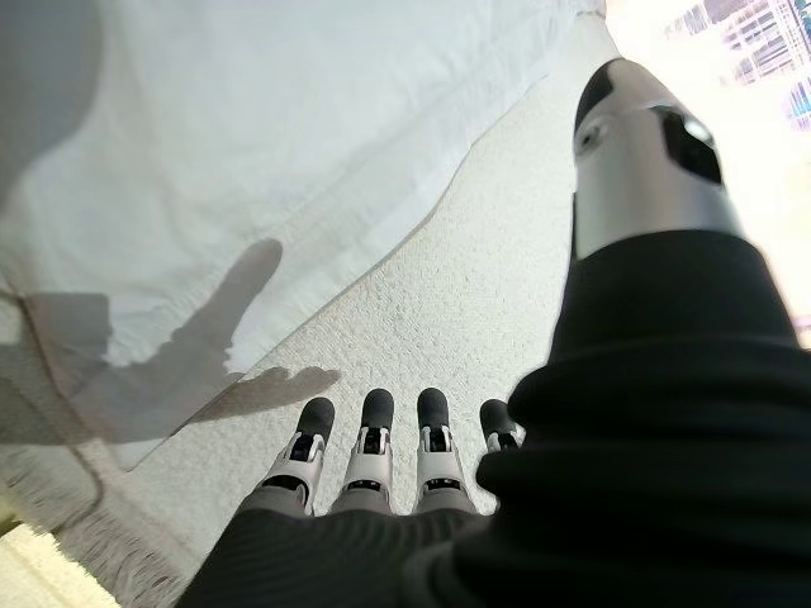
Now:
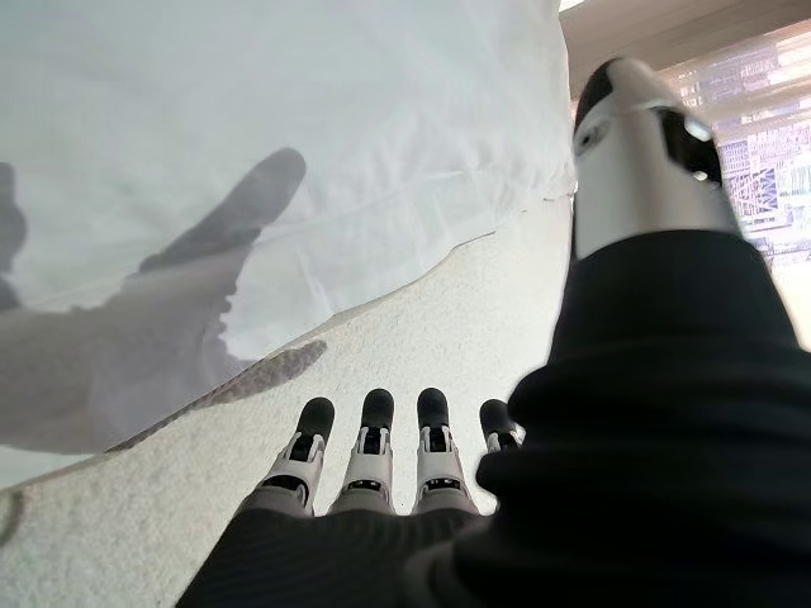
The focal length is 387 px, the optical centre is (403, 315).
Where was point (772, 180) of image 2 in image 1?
out of view
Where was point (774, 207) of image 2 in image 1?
out of view
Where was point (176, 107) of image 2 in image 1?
out of view
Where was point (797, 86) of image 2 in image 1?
out of view
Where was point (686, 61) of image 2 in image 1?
out of view
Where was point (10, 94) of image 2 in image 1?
out of view
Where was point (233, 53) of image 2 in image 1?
out of view
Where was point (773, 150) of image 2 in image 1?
out of view
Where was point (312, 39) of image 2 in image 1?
out of view
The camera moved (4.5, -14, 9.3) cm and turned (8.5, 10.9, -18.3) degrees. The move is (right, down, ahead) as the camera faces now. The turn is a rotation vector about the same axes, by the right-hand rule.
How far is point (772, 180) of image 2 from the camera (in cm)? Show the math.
In image 1: out of view, so can't triangulate
Depth ≈ 154.2 cm
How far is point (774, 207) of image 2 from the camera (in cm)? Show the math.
In image 1: out of view, so can't triangulate
Depth ≈ 155.5 cm
